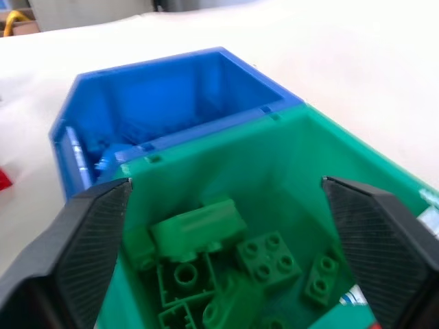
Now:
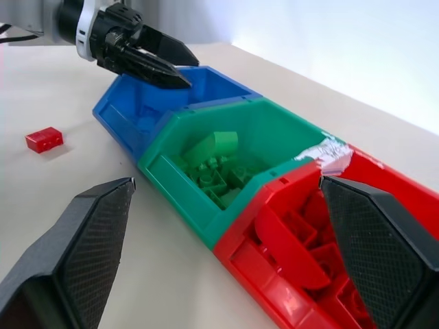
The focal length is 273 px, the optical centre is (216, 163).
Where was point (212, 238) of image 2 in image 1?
out of view
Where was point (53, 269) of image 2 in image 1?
on the gripper
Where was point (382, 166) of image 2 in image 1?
out of view
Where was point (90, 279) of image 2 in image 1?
on the gripper
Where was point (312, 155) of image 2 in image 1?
hidden
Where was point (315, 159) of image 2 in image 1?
hidden
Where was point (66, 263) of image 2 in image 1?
on the gripper
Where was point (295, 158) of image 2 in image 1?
hidden
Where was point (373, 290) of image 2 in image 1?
on the gripper
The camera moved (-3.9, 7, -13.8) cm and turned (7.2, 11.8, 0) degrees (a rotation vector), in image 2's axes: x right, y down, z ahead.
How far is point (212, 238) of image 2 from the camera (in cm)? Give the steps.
Match in image 1: out of view, so can't triangulate
Depth by eye ≈ 22.8 cm
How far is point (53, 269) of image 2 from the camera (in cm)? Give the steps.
Match in image 1: it moves with the camera, so can't triangulate
Depth by eye ≈ 5.5 cm
